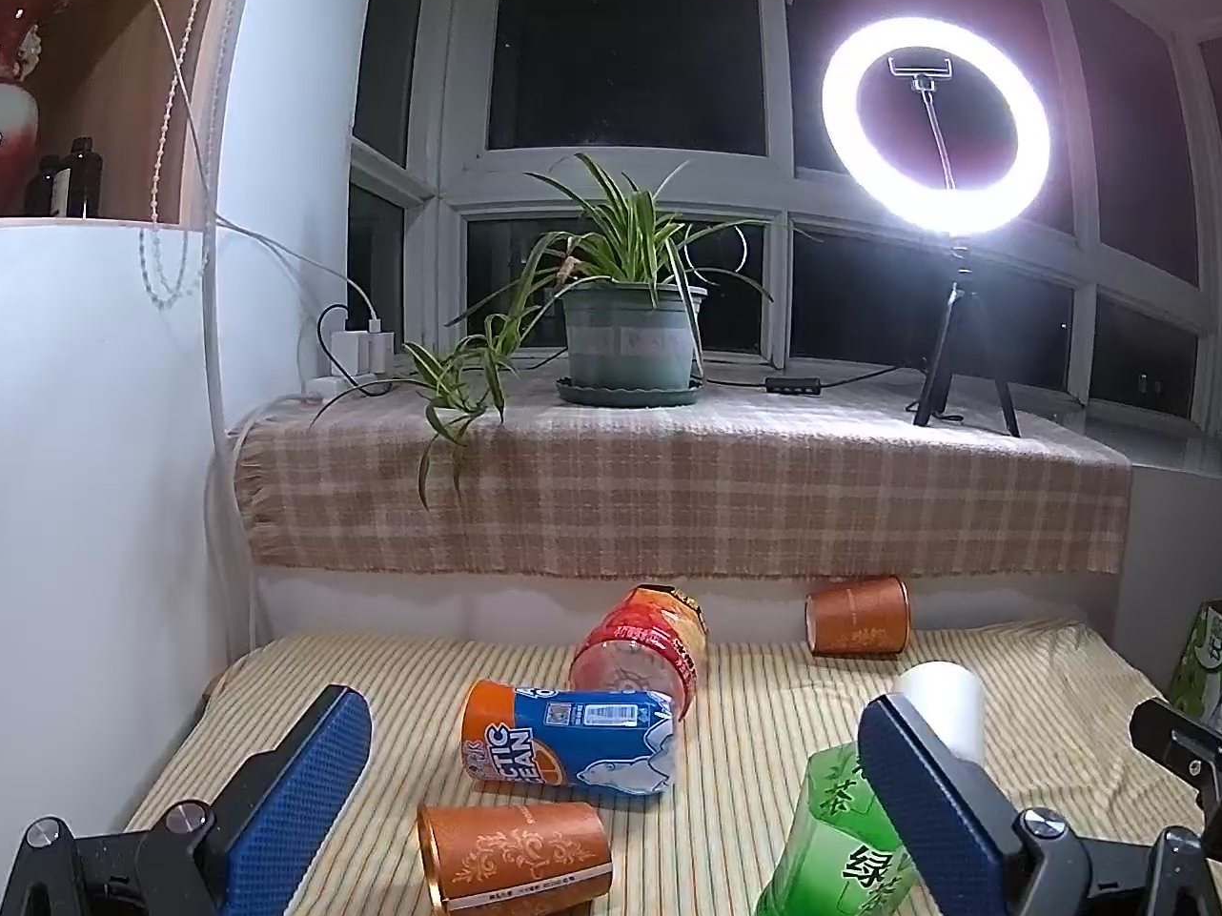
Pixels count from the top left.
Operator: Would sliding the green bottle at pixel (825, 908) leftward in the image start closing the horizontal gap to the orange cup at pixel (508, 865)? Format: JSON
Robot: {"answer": "yes"}
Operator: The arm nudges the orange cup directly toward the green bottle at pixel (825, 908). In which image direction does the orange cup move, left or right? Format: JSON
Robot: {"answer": "right"}
